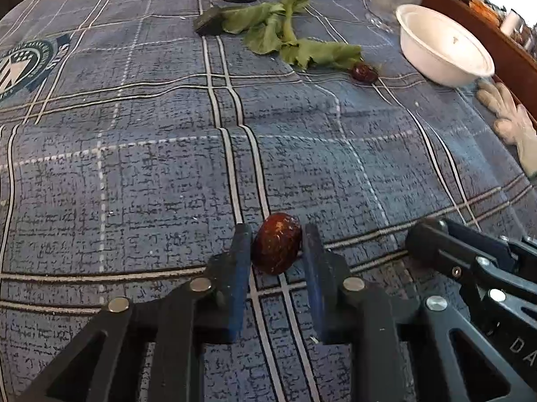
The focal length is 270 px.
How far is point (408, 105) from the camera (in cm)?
23.7
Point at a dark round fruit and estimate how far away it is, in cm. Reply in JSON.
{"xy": [277, 242], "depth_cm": 11.7}
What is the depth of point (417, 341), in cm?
6.1
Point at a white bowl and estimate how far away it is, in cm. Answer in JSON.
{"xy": [440, 33], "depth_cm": 31.6}
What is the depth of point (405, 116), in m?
0.206
